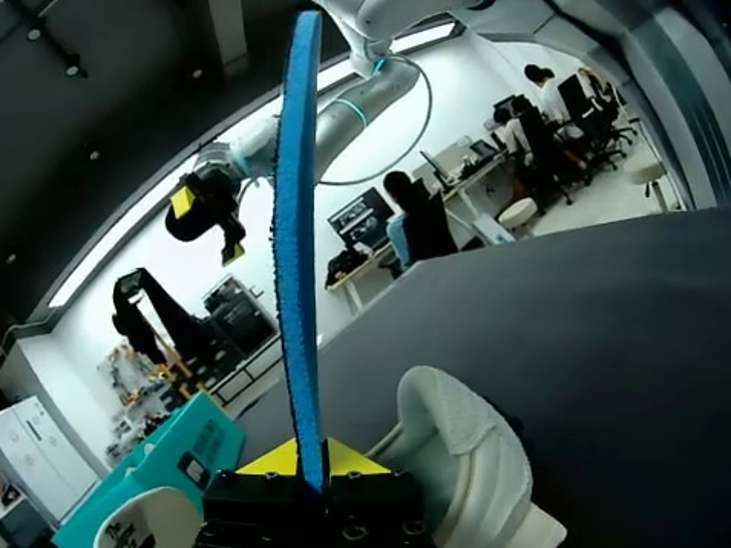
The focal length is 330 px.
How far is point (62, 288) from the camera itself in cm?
213.0

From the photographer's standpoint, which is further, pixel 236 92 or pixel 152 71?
pixel 236 92

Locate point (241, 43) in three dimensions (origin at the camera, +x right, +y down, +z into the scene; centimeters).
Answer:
(-100.8, -219.3, 227.9)

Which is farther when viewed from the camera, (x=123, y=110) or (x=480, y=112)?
(x=480, y=112)

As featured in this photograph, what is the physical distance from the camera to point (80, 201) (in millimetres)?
2245

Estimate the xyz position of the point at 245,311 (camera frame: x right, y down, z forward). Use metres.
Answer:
(-0.997, 0.305, 2.569)

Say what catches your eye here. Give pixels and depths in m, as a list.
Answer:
- insole [298, 216]: 0.073 m
- shoe [480, 470]: 0.098 m

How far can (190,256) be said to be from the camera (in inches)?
112.63

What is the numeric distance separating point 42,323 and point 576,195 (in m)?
5.967

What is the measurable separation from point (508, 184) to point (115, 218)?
13.152 feet

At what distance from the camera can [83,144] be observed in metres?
1.988

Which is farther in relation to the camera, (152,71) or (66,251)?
(66,251)

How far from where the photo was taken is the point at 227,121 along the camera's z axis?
2.697 metres

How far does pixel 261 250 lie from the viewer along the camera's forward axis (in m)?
2.987

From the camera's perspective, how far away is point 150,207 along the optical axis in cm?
263.0

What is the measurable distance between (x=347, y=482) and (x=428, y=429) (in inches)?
2.70

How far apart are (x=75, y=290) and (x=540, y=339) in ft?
12.641

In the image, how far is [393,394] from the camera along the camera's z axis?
381 millimetres
